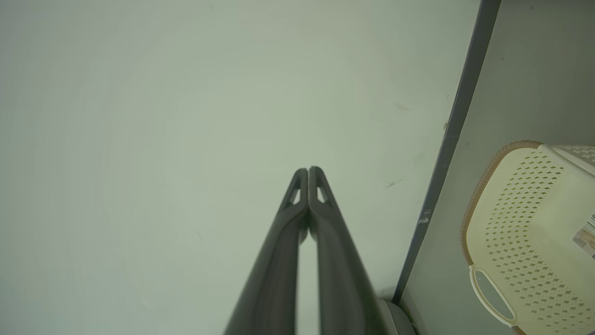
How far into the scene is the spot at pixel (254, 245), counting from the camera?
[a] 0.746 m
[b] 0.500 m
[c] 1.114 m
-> [a]
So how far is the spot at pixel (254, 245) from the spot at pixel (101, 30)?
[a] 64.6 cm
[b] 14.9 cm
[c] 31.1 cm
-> [a]
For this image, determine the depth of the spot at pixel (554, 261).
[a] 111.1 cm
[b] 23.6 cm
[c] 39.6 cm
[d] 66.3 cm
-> [c]
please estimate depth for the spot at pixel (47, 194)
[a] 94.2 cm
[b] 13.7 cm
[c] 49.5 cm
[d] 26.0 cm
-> [c]
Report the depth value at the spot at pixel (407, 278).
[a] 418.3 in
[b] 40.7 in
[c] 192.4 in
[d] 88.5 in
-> [b]
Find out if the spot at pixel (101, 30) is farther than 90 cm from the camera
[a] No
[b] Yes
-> [a]
